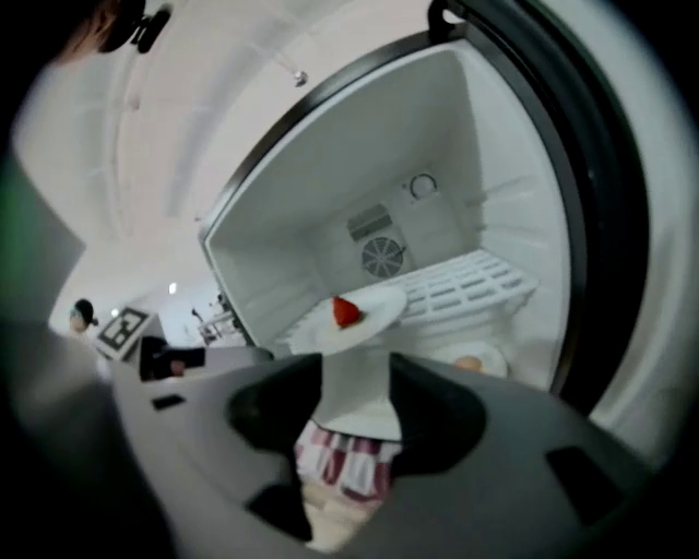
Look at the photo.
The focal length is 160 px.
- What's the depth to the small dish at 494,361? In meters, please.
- The depth is 0.220 meters.
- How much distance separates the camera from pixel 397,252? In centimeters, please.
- It's about 30.7 centimeters away.
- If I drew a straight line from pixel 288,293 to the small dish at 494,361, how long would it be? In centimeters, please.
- roughly 41.0 centimeters
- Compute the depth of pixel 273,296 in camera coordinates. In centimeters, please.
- Estimated at 28.4 centimeters.
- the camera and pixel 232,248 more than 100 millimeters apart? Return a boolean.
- True
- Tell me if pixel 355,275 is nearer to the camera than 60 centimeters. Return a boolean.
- True
